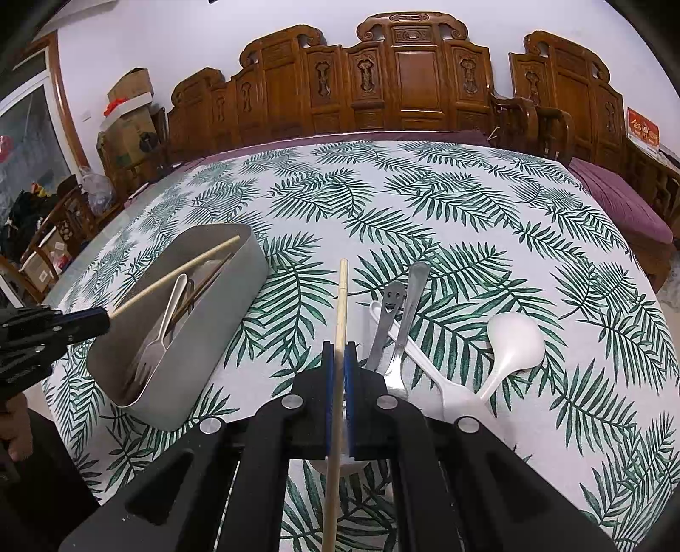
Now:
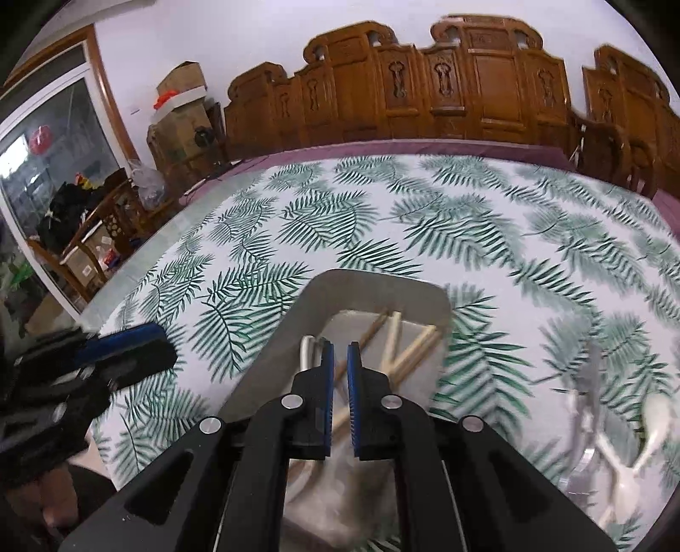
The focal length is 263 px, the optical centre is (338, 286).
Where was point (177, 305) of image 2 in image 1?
[108, 279]
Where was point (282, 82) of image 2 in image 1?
[219, 86]
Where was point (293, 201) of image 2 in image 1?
[202, 193]
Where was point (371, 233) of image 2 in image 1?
[247, 208]
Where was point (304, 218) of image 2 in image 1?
[205, 204]
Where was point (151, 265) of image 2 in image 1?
[93, 257]
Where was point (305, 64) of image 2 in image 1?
[241, 68]
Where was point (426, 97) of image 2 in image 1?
[348, 93]
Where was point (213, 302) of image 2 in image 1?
[132, 272]
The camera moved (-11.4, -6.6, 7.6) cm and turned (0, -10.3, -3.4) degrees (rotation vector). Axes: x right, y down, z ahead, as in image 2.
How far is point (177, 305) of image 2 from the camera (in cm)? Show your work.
In image 1: (108, 279)
Lens distortion: too large to triangulate
Estimated depth ~ 35.3 cm
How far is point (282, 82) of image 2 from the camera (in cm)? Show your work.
In image 1: (219, 86)
Lens distortion: too large to triangulate
Estimated depth ~ 118.2 cm
